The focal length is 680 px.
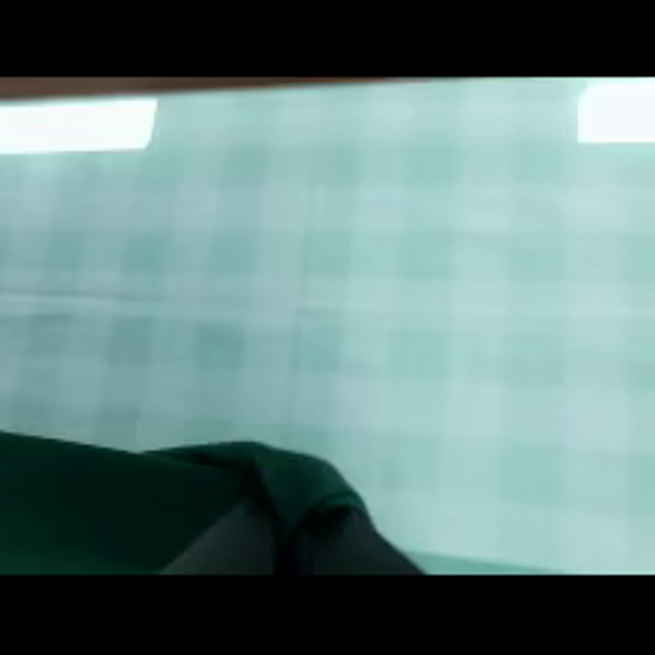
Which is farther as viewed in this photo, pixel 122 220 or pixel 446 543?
pixel 122 220

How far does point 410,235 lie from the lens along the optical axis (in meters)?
0.557

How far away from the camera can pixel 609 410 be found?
48.1cm

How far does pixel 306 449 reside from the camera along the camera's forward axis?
1.672ft

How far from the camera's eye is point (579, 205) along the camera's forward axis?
0.541m

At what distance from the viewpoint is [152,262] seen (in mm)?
591

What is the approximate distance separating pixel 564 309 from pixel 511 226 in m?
0.079

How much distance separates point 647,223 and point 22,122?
0.565m

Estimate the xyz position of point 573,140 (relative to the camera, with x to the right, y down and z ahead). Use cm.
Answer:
(19.3, -14.7, 56.1)

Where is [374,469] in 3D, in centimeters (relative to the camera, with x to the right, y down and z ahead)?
(3.5, 10.4, 49.4)

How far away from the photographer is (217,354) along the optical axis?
549 mm

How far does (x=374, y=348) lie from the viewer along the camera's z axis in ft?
1.732

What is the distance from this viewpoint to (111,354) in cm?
56.6

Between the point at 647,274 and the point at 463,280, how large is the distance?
0.128m

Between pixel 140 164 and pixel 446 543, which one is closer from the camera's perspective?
pixel 446 543

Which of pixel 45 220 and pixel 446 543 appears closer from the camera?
pixel 446 543

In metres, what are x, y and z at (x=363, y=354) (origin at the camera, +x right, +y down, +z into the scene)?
(0.027, 0.021, 0.528)

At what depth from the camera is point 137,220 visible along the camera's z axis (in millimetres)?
608

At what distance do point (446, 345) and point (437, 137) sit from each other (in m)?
0.183

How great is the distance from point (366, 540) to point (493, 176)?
0.465m

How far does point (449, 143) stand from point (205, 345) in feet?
0.857
